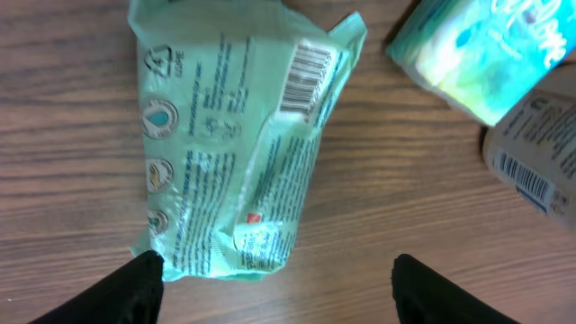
Give me the range from the camera to the green packet. Report lengths in centimeters. approximately 9.0 cm
Tell me how far it is between the green packet at (245, 70) and the barcode at (312, 58). Report lengths in centimeters. approximately 2.2 cm
Looking at this photo, what's the depth of the barcode at (312, 58)? Report lengths in centimeters. approximately 9.4 cm
